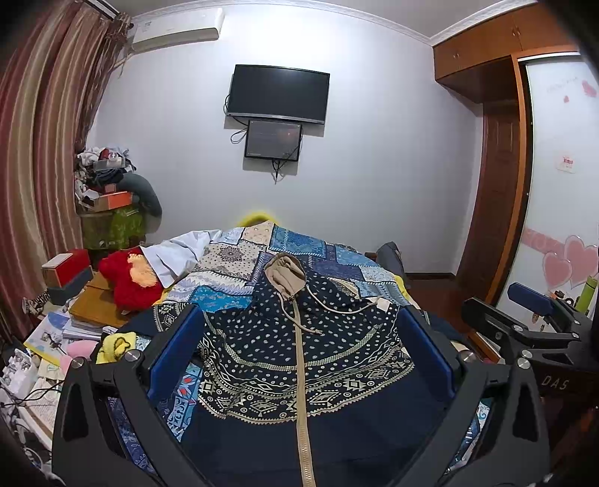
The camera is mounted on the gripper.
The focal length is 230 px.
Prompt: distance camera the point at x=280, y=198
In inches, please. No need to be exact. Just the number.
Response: 71

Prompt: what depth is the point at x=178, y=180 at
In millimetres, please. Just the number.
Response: 1634

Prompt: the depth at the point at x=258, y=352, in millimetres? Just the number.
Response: 491

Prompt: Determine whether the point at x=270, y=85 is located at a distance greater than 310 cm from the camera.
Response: nope

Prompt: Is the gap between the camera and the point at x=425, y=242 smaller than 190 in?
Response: yep

